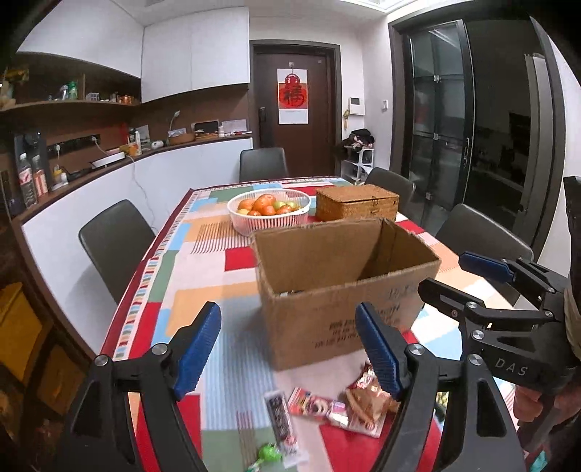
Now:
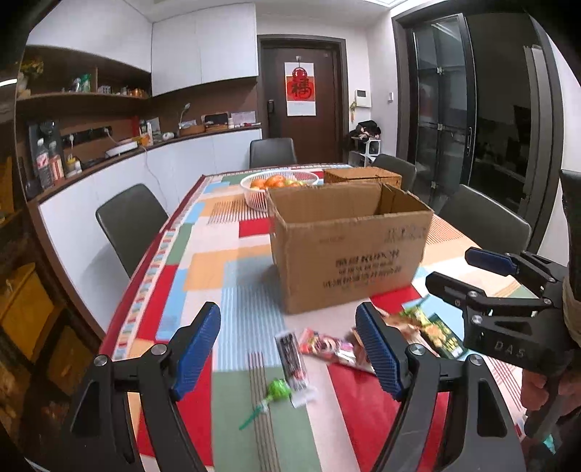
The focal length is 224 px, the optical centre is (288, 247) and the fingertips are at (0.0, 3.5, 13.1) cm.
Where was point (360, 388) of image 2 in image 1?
[352, 449]
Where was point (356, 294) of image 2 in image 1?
[351, 347]
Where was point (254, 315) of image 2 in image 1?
[241, 369]
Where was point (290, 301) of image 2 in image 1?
[279, 360]
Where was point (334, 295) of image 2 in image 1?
[328, 351]
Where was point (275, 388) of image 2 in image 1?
[266, 453]
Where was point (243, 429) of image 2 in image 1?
out of view
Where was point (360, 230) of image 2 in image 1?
[358, 293]
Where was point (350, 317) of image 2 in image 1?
[344, 374]
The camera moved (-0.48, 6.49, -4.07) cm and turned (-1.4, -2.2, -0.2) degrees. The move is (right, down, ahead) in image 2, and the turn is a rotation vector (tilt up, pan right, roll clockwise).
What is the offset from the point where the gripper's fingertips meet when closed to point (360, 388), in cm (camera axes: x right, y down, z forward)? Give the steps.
Same point in image 1: (352, 449)
Lens distortion: too large to triangulate
Depth: about 21.8 cm
Right of the camera: about 8.6 cm
Down from the camera: about 16.9 cm
Offset = (right, down, depth) - fingertips = (8.6, 16.9, 21.8) - (0.0, 3.5, 13.1) = (8.6, 13.4, 8.7) cm
Would closing now pinch that exact spot? no
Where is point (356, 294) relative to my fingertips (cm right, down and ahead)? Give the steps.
Same point in image 1: (351, 347)
Lens distortion: too large to triangulate
Depth: about 33.1 cm
Right of the camera: about 10.6 cm
Down from the camera: about 7.4 cm
Offset = (right, down, depth) - fingertips = (10.6, 7.4, 33.1) - (0.0, 3.5, 13.1) = (10.6, 3.9, 20.0) cm
Would closing now pinch that exact spot? no
